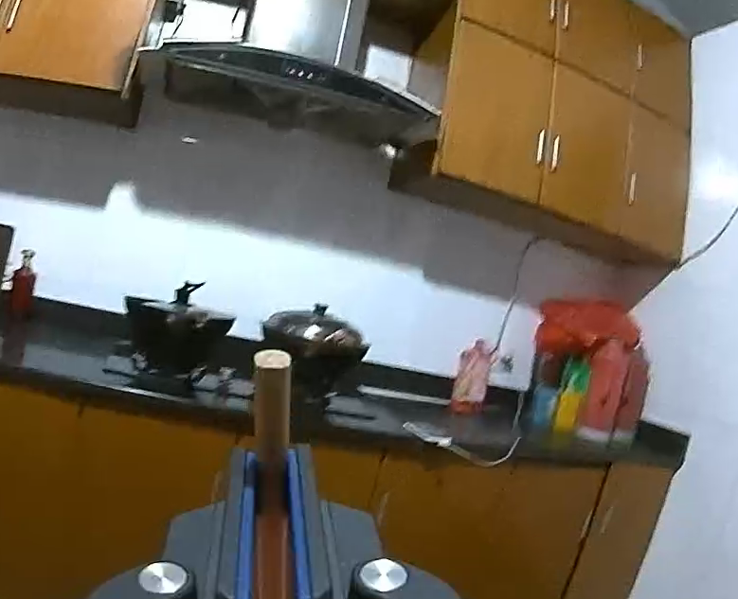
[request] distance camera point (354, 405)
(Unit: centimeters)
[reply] Estimated at 167.3 cm.
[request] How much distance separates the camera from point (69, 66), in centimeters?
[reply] 132.2 cm from the camera.
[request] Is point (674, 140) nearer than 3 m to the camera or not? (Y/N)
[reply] Y
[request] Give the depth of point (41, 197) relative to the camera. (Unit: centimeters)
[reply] That's 164.0 cm.
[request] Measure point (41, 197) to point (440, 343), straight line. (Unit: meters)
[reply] It's about 1.471 m.
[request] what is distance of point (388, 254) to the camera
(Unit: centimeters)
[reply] About 203.2 cm from the camera.
